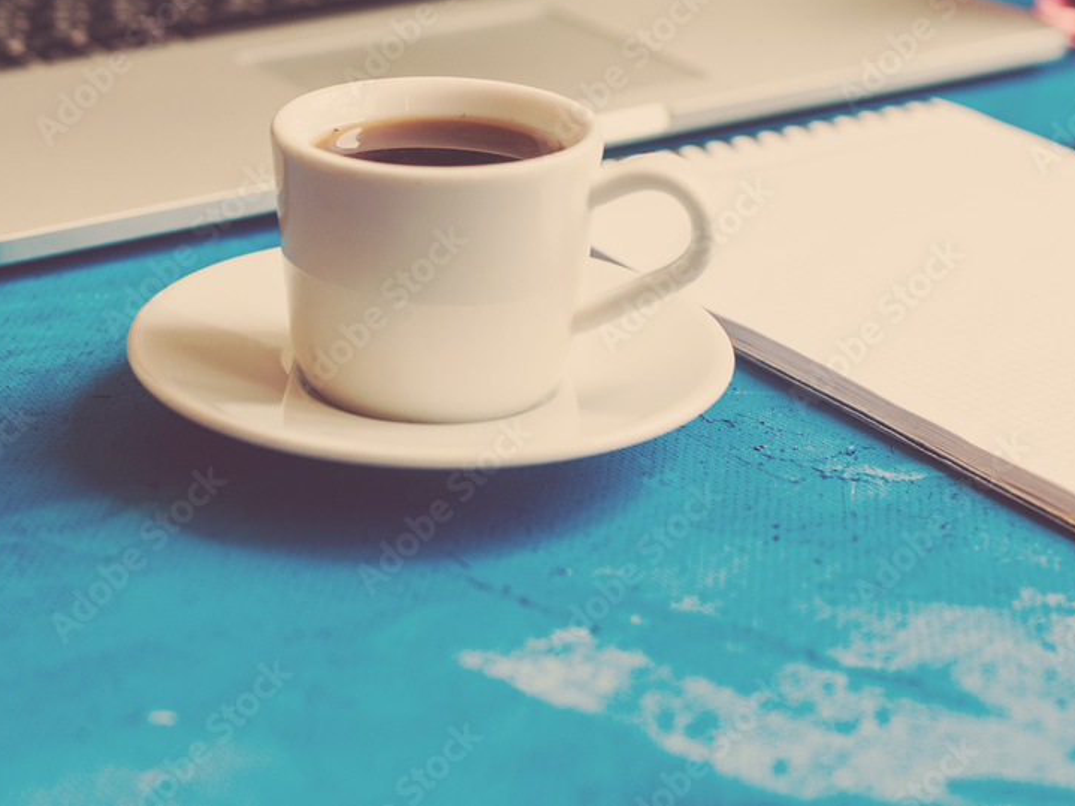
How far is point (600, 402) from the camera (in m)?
0.623
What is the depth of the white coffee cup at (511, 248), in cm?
61.1
